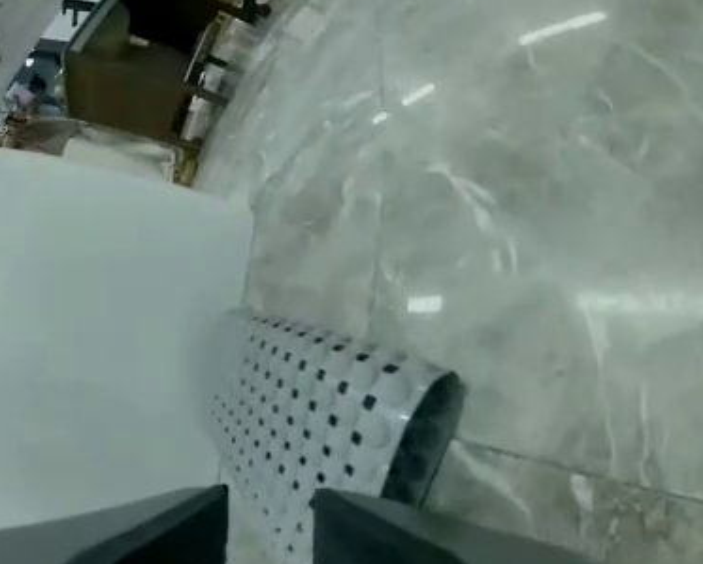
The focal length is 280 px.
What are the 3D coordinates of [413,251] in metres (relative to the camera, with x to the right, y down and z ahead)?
(0.060, -0.030, 0.288)

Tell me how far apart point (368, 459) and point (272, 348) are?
6.41 inches

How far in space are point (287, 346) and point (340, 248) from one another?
15.1cm

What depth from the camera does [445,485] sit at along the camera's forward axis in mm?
193

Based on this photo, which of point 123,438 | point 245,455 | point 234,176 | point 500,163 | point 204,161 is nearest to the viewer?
point 500,163

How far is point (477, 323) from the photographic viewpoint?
0.224m

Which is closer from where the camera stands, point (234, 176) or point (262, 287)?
point (262, 287)

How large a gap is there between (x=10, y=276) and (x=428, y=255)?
593 millimetres

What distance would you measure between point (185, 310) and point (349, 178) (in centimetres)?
36.4

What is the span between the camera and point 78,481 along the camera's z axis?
0.849 feet

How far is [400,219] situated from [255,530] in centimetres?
51.4

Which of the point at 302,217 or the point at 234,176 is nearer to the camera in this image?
the point at 302,217

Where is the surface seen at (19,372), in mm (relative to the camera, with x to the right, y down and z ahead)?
(-513, 115, 235)

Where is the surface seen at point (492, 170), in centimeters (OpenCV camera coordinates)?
(12.4, -9.8, 24.9)

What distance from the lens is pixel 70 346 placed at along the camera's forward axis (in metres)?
0.307

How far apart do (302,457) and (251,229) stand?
1.610ft

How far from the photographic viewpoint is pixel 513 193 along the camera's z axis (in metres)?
0.231

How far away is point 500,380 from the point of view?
19.8cm

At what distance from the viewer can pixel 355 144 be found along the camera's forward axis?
1.310 feet

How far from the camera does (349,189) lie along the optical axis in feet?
1.262

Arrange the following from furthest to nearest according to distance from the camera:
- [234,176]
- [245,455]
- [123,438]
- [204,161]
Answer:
[204,161]
[234,176]
[123,438]
[245,455]

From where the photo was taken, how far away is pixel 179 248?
1.554ft

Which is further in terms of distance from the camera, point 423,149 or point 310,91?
point 310,91
